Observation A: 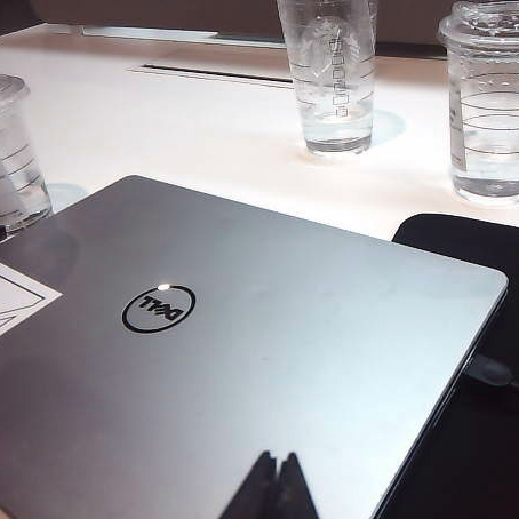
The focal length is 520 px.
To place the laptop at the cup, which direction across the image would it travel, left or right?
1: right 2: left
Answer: 1
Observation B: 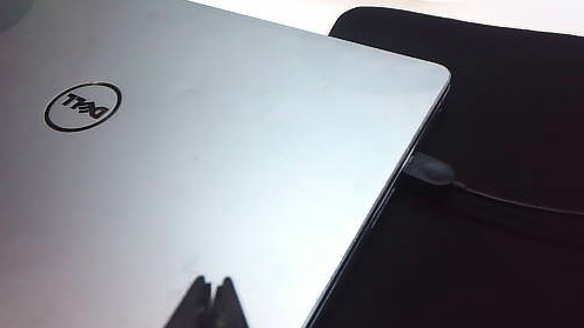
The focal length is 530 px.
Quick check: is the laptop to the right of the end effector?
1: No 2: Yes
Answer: 1
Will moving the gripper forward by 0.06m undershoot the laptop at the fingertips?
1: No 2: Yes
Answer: 2
